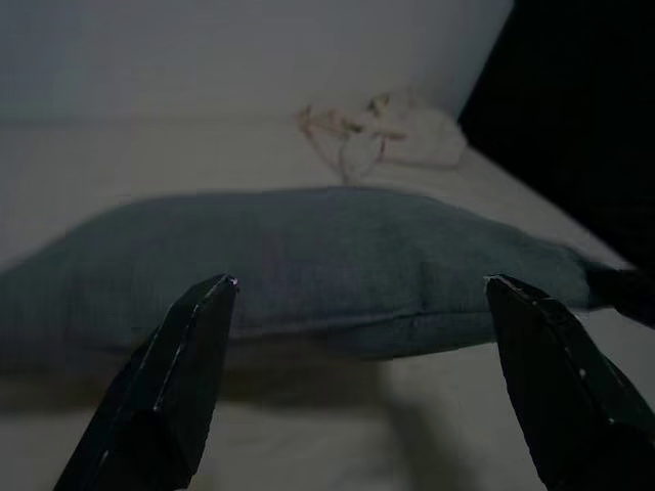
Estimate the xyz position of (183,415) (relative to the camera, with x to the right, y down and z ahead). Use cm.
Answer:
(-2.7, 3.2, 7.6)

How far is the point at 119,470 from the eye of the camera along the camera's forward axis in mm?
63

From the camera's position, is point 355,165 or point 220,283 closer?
point 220,283

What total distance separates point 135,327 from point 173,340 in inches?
6.24

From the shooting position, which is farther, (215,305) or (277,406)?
(277,406)

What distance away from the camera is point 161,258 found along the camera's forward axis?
0.805ft

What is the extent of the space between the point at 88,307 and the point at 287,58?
748mm

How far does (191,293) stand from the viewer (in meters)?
0.095

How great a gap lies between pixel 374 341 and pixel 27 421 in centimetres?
30.2

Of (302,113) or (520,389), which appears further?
(302,113)

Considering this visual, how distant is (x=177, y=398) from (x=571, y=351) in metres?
0.072

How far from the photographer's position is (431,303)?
0.224m

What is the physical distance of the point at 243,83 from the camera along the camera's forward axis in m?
0.847

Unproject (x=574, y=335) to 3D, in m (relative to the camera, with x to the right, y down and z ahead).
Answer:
(0.047, 0.017, 0.080)

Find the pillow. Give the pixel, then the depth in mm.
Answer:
(308, 266), 239 mm

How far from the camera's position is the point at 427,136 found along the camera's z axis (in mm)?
961

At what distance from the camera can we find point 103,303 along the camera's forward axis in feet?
0.773

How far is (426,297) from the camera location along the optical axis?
22.5 centimetres
